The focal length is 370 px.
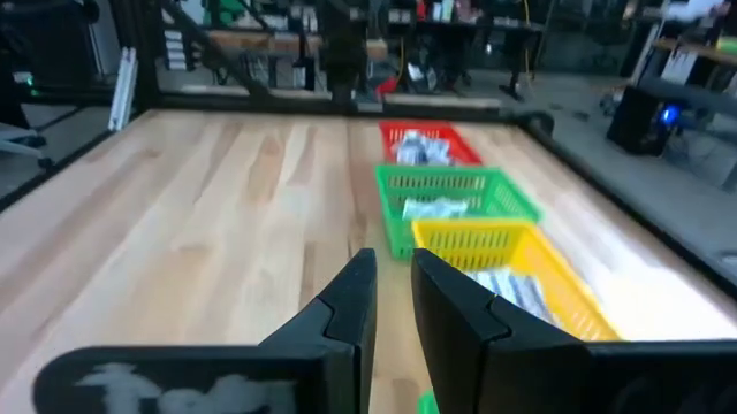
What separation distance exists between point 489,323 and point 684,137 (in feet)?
13.515

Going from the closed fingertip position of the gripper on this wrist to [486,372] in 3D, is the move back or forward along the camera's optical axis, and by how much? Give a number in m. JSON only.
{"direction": "back", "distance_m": 0.051}

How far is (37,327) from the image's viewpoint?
27.6cm

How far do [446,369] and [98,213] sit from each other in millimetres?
447

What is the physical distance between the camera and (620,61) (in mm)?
4412

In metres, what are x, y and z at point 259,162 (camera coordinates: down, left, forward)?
(-0.063, 0.153, 0.539)

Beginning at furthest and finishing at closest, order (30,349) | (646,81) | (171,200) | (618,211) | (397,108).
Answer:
(646,81) > (397,108) > (618,211) > (171,200) > (30,349)

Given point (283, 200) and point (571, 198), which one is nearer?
point (283, 200)

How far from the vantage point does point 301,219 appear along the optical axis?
42.4 centimetres

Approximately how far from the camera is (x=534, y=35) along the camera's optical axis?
13.634ft

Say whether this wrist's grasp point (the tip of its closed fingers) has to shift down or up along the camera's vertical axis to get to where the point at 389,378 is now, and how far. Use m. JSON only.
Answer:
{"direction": "down", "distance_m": 0.103}

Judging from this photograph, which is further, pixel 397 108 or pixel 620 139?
pixel 620 139

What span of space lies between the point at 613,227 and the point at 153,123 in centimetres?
71.3

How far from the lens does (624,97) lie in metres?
3.166

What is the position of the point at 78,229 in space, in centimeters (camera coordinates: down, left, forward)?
(2.3, 29.1, 37.6)

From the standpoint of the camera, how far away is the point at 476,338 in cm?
6.2

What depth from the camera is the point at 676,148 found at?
3181 millimetres

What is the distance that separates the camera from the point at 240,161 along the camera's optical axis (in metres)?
0.538

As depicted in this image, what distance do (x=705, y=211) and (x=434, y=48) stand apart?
2.725 metres

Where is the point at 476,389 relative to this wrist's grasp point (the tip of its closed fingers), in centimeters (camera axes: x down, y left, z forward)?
(1.2, -0.8, -4.6)

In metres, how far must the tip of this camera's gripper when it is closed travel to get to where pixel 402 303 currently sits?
0.227

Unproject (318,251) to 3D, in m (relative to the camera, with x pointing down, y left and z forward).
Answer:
(0.045, 0.048, 0.377)

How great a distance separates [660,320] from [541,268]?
0.406 feet

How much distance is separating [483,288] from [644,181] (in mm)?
3300

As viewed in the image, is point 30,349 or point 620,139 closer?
point 30,349

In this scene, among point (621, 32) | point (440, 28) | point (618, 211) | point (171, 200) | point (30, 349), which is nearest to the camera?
point (30, 349)

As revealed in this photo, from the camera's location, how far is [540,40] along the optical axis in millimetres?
4323
